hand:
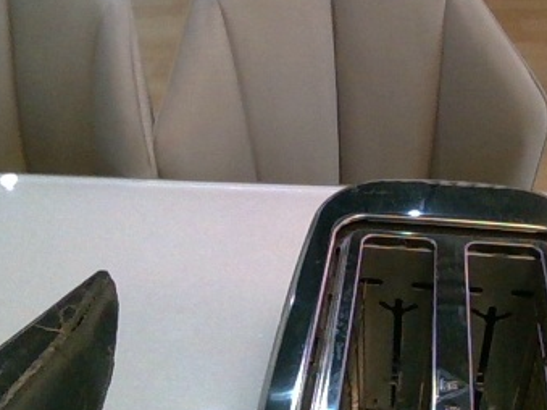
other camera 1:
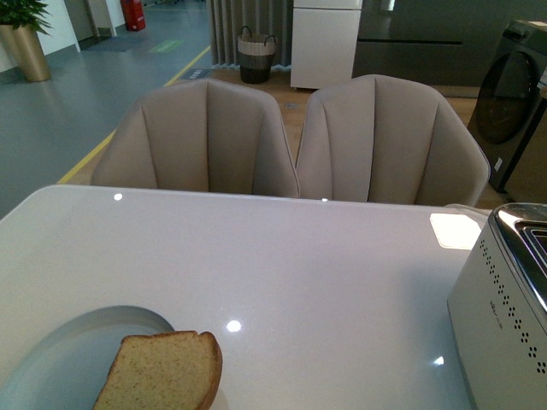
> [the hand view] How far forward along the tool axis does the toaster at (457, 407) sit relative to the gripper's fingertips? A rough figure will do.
4 inches.
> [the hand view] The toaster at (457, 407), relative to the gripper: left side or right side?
Right.
